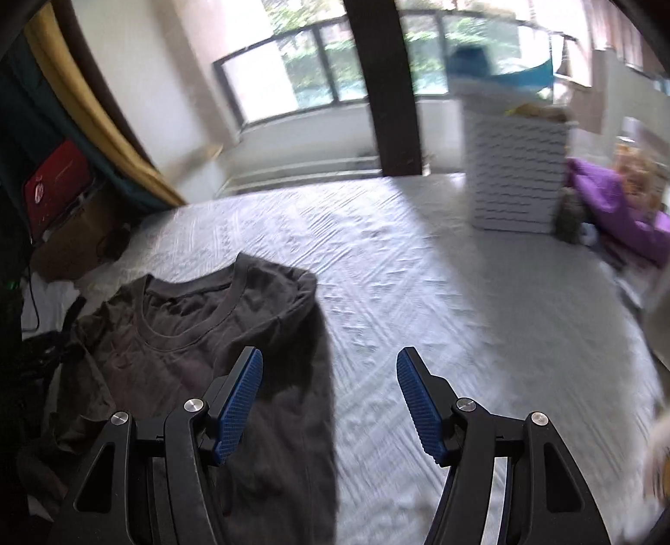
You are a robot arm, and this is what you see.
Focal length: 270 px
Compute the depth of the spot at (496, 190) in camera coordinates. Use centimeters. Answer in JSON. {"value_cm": 19.1}
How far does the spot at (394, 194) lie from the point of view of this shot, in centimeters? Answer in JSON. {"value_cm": 29.6}
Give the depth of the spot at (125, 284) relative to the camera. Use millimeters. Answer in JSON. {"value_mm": 296}
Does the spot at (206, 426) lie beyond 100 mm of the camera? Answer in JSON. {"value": false}
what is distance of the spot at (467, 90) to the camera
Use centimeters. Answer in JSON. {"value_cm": 15.0}
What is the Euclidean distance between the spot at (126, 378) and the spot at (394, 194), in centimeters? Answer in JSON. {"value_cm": 36.6}
